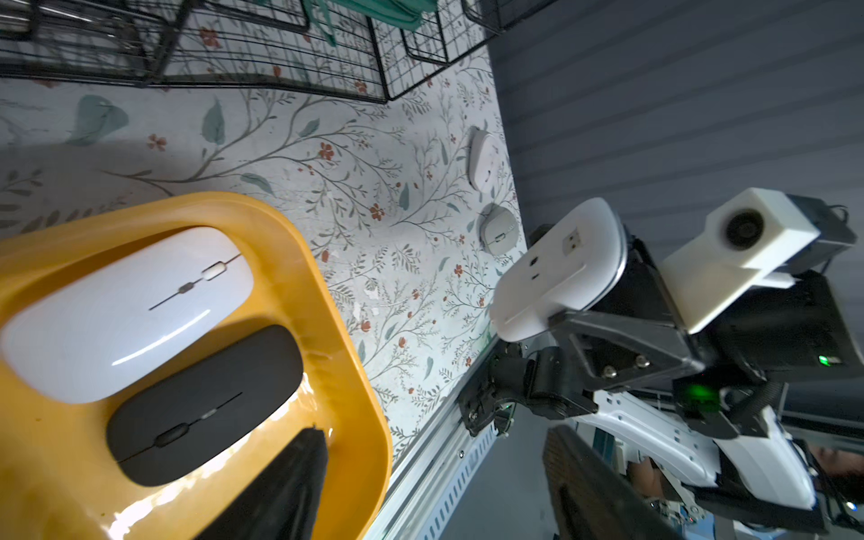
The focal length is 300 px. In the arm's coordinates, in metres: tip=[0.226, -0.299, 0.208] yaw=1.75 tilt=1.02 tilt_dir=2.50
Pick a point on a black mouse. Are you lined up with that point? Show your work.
Black mouse: pixel (206, 402)
Going straight down, the gripper lands at: (241, 377)
Error right in the image ≈ -0.018 m
Error up in the image ≈ -0.011 m
Image right, in the arm's axes = (cos(yaw), sin(yaw)) = (cos(1.75), sin(1.75)) = (-0.178, 0.984)
Image up, in the arm's axes = (-sin(yaw), cos(yaw)) = (-0.984, -0.178)
Move = error right · image right + error up · image up = -0.018 · (-0.178, 0.984) + (-0.011) · (-0.984, -0.178) = (0.014, -0.016) m
Target = tip + move = (0.226, -0.299) + (0.014, -0.016) = (0.240, -0.315) m
Length of the move = √(0.014² + (-0.016)²) = 0.021 m
Lined up (within 0.02 m)? 0.021 ≥ 0.02, so no
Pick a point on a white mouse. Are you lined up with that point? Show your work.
White mouse: pixel (126, 308)
Going straight down, the gripper lands at: (241, 377)
Error right in the image ≈ -0.059 m
Error up in the image ≈ 0.041 m
Image right, in the arm's axes = (cos(yaw), sin(yaw)) = (cos(1.75), sin(1.75)) = (-0.178, 0.984)
Image up, in the arm's axes = (-sin(yaw), cos(yaw)) = (-0.984, -0.178)
Move = error right · image right + error up · image up = -0.059 · (-0.178, 0.984) + 0.041 · (-0.984, -0.178) = (-0.030, -0.065) m
Target = tip + move = (0.226, -0.299) + (-0.030, -0.065) = (0.196, -0.364) m
Length of the move = √((-0.030)² + (-0.065)²) = 0.072 m
Lined up (within 0.02 m)? 0.072 ≥ 0.02, so no
